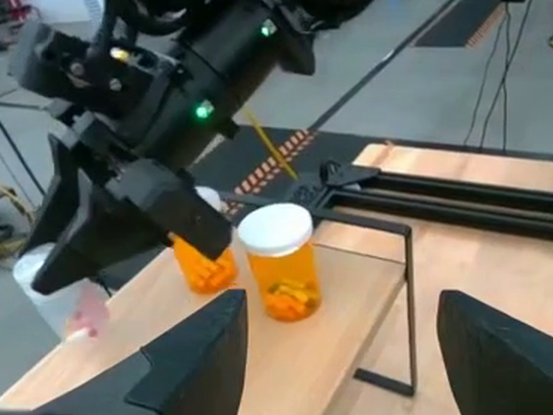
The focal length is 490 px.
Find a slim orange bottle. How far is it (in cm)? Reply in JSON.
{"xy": [275, 229], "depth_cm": 28.8}
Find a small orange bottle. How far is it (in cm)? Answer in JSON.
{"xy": [209, 274], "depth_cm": 34.7}
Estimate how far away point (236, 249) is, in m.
0.389
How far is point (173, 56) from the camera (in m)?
0.271
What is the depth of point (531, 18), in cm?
370.4
